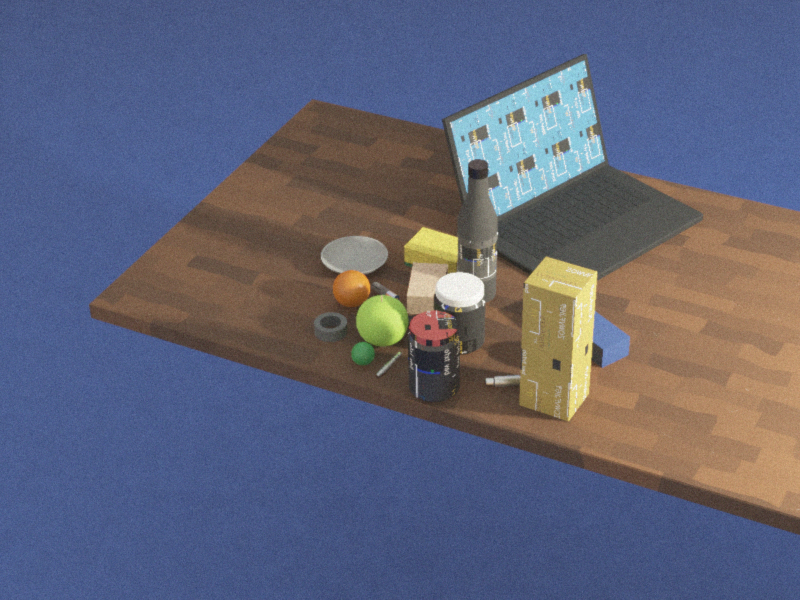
> Is pixel (610, 148) further away from the camera than the laptop at (559, 176)? Answer in JSON.
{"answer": true}
> Distance between pixel (539, 337) and the laptop at (559, 176) please
In feet, please. Answer in JSON.
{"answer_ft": 1.9}
> Which object has the greater depth, pixel (519, 590) or pixel (721, 217)? Answer in JSON.
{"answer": "pixel (519, 590)"}
> Is pixel (329, 213) more in the foreground than the ball at (363, 353)? Answer in JSON.
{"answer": false}
> Estimate how far the ball at (363, 353) lies from the box at (423, 286) in the physical scene. In feet, please. Answer in JSON.
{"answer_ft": 0.6}
> Which is further off, pixel (499, 270) or pixel (539, 337)? Answer in JSON.
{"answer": "pixel (499, 270)"}
